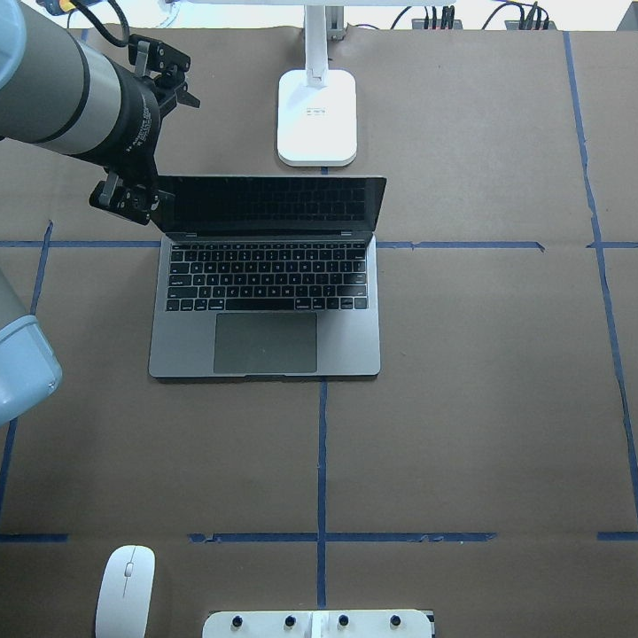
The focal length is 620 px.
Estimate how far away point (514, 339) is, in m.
0.853
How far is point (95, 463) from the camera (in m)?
0.787
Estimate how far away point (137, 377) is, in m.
0.825
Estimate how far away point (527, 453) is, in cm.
79.6
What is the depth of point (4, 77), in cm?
31.4
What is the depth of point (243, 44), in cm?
102.6
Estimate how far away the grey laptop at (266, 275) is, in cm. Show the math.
Physical span ≈ 31.0 cm
Edges: (156, 275), (377, 275)
Span in the image = 377 - 156 = 221 px
Distance from the camera = focal length × physical span / span in the image = 620 × 31.0 / 221 = 87.0 cm
